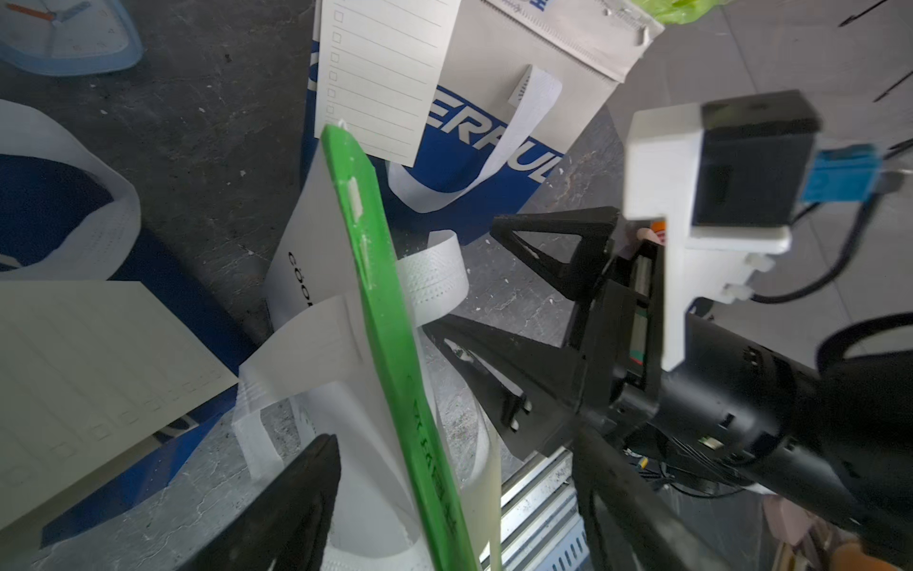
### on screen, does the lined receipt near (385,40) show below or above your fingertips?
above

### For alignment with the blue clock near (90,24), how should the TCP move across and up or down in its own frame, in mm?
296 millimeters to the left; 139 millimeters up

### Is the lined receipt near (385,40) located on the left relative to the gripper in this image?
yes

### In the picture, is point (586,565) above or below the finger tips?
below

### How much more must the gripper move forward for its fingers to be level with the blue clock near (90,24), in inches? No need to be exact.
10 inches

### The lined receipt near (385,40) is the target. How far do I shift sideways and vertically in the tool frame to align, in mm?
40 millimeters to the left; 117 millimeters up

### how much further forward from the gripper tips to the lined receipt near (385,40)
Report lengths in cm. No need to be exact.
16 centimeters

